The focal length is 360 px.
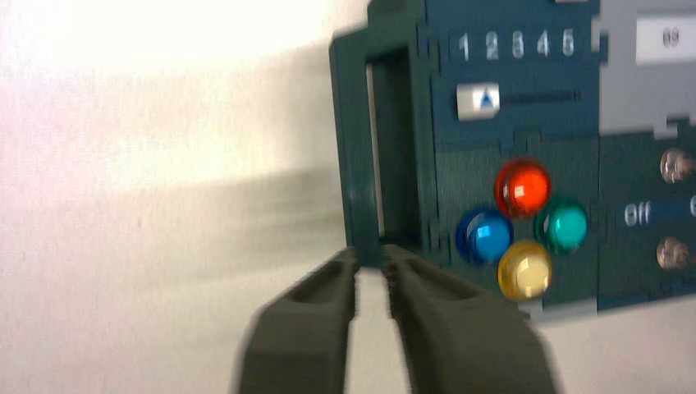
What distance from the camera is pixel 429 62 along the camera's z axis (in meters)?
0.179

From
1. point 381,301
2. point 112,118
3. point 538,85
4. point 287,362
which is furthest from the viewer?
point 381,301

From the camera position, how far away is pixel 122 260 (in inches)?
9.67

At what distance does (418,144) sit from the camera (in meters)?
0.183

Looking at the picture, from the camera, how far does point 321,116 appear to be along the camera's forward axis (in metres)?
0.259

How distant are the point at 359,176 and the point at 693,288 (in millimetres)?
231

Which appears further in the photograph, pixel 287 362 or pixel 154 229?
pixel 154 229

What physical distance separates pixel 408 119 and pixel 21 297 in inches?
10.95

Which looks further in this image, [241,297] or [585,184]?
[241,297]

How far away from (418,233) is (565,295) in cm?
10.2

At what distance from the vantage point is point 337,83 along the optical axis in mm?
178

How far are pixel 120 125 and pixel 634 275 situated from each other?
34.6 centimetres

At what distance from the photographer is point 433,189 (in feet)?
0.616

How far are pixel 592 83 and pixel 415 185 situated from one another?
0.387ft

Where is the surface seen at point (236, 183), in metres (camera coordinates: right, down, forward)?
(-0.078, -0.011, 0.254)

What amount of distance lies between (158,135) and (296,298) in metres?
0.203

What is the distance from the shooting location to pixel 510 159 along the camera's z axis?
194 millimetres

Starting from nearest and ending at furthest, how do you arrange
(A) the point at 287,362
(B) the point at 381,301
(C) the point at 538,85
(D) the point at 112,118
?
1. (A) the point at 287,362
2. (C) the point at 538,85
3. (D) the point at 112,118
4. (B) the point at 381,301

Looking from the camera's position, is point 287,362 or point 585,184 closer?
point 287,362

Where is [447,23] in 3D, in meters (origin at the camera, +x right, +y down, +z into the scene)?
(0.051, -0.088, 0.178)

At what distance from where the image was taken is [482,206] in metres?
0.194

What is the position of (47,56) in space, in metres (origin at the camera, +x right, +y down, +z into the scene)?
(-0.192, -0.091, 0.226)

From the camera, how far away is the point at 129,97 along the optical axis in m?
0.236
